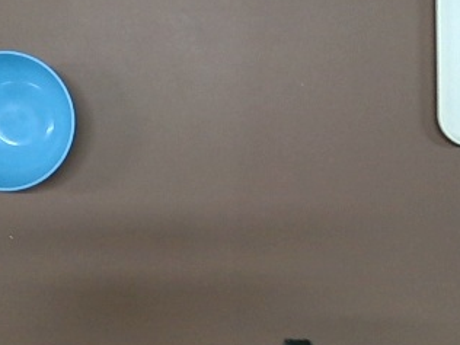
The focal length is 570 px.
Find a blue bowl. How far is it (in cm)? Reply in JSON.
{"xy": [5, 117], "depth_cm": 57.5}
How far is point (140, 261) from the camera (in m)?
0.59
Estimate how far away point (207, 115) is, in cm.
58.1
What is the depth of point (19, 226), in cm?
59.0
